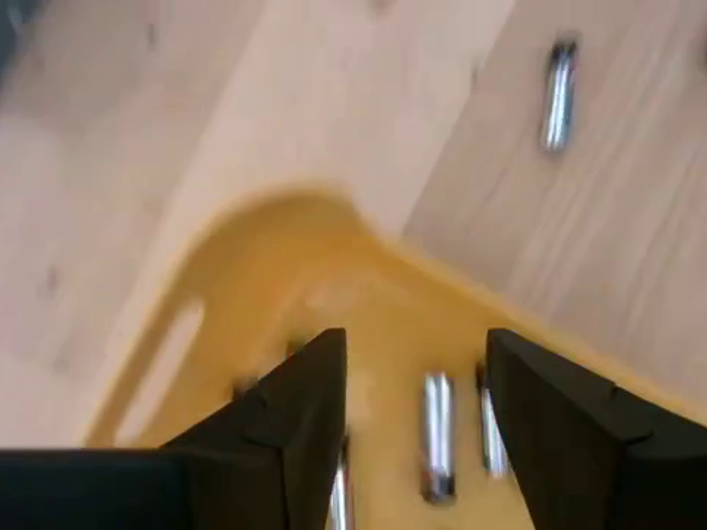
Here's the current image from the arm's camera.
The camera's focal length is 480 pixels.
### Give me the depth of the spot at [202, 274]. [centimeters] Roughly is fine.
Approximately 21 centimeters.

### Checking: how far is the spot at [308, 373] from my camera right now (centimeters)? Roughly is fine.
Approximately 8 centimeters.

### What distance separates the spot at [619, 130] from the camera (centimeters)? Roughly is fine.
Approximately 20 centimeters.

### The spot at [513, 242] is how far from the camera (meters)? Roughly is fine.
Approximately 0.20 meters.

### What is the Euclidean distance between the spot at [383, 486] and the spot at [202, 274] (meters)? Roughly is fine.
Approximately 0.12 meters.

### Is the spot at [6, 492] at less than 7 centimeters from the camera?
Yep.

